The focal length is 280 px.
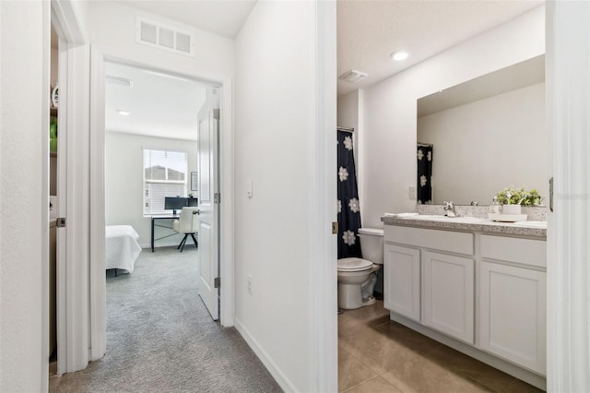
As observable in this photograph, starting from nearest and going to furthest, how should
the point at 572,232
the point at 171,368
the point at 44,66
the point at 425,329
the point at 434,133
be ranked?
the point at 572,232 < the point at 44,66 < the point at 171,368 < the point at 425,329 < the point at 434,133

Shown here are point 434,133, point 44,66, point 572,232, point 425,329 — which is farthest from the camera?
point 434,133

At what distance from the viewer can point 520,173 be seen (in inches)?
78.1

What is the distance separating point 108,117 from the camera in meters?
4.43

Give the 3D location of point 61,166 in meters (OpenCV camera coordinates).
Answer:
(-1.40, -0.18, 1.64)

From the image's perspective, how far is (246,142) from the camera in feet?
6.58

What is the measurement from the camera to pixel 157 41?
1.98 m

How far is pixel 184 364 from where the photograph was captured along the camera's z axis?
1731 mm

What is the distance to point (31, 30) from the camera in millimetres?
826

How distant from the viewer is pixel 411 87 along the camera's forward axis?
8.96 feet

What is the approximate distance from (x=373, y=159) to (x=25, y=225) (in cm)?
293

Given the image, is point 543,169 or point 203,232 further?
point 203,232

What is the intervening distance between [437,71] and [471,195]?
1148 millimetres

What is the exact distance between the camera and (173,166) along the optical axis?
606 cm

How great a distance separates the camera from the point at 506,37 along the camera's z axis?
6.55ft

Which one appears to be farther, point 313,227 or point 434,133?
point 434,133

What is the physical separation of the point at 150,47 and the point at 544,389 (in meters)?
3.20

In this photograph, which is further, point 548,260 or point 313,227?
point 313,227

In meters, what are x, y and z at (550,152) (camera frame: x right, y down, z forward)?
(0.69, -0.12, 0.74)

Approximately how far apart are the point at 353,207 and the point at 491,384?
1.87 m

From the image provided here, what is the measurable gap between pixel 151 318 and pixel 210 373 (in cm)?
106

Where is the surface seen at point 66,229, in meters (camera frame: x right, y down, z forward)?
(-1.37, 0.20, 1.65)

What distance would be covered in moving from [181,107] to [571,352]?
4.33m
